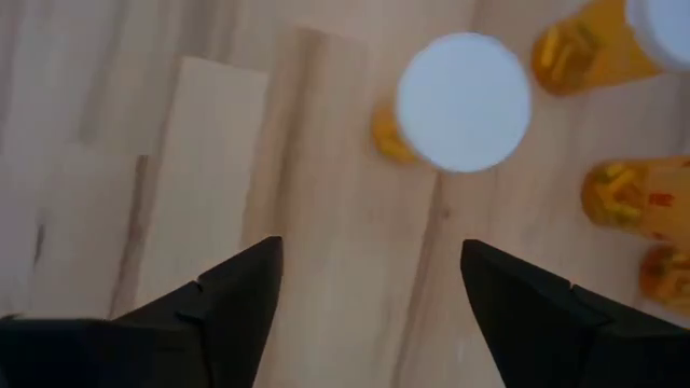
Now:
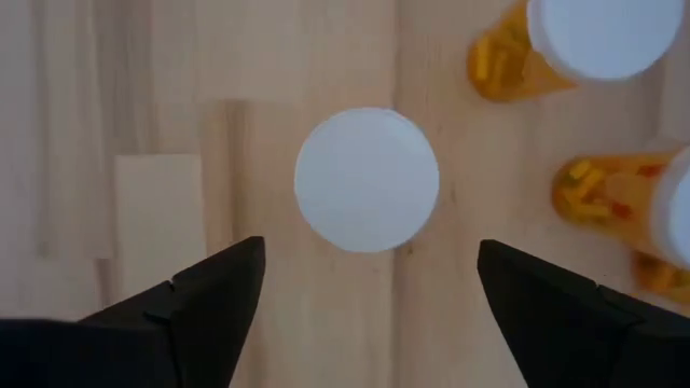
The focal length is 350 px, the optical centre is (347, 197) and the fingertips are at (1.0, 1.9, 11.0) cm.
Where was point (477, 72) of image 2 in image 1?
[542, 59]
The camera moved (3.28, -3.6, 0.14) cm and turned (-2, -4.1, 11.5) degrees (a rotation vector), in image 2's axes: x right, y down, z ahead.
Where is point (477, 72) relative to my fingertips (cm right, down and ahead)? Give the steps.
Same point in image 1: (542, 59)
Lens distortion: small
Corrected for the turn = (542, 59) rotated by (2, 4.1, -11.5) degrees = (545, -2)
Disparity in y = -2 - 72 = -74 px
Pixels from centre = -2 - 197 = -199 px
Depth = (focal length * move down - pixels from centre * move ahead) / disparity = (350 * (-3.6) - (-199) * 0.14) / (-74) = (-1260 - (-27.86)) / (-74) = -1232.14 / (-74) = 16.7 cm
Right of the camera = (x - centre x) * depth / focal length = (477 - 347) * 16.7 / 350 = 6.2 cm
Down from the camera = (y - centre y) * depth / focal length = (72 - 197) * 16.7 / 350 = -6.0 cm
From the fingertips = (right, down, depth) - fingertips = (6.2, -6.0, 16.7) - (1.0, 1.9, 11.0) = (5.2, -7.9, 5.7) cm
If I closed now, would that point be between the fingertips? no
